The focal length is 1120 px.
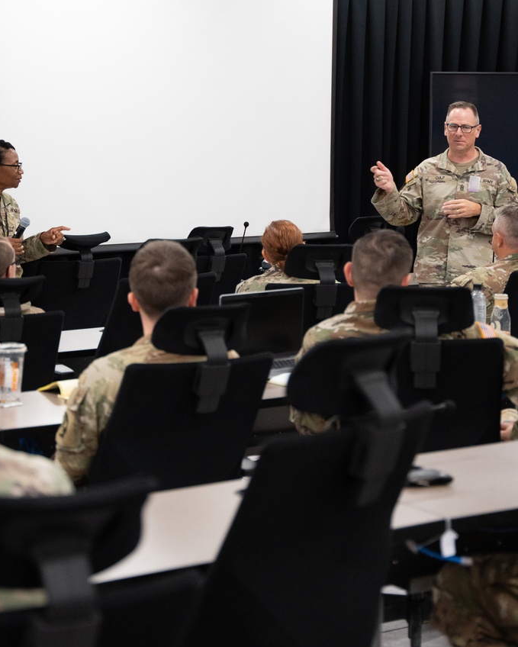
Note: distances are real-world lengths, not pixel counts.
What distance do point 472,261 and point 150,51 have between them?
10.0 ft

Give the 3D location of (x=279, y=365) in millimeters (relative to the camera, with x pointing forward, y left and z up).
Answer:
(3705, -68, -137)

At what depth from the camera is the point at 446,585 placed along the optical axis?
2358 mm

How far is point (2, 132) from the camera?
7.71m

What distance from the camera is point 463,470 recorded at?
7.68ft

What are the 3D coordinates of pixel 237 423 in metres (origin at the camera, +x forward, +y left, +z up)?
(2.85, 0.05, -0.25)

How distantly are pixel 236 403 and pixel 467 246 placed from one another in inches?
158

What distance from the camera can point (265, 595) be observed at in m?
1.61

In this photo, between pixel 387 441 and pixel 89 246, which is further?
pixel 89 246

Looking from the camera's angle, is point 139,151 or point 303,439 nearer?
point 303,439

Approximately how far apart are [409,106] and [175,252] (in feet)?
21.8

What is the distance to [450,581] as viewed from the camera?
235 centimetres

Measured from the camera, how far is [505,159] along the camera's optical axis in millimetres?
9290

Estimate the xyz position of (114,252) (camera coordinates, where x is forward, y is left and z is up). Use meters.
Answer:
(8.08, 1.05, 0.52)

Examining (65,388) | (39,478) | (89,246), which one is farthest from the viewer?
(89,246)

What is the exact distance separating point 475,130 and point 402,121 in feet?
8.61

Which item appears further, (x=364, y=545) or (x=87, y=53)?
(x=87, y=53)

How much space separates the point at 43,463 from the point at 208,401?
50.5 inches

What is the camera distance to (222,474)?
2.91 metres

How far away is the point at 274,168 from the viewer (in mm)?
8744

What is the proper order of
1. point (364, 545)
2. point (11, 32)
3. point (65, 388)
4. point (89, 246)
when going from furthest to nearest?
point (11, 32), point (89, 246), point (65, 388), point (364, 545)

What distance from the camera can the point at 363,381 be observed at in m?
1.74

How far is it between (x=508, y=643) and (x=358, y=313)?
3.79 feet
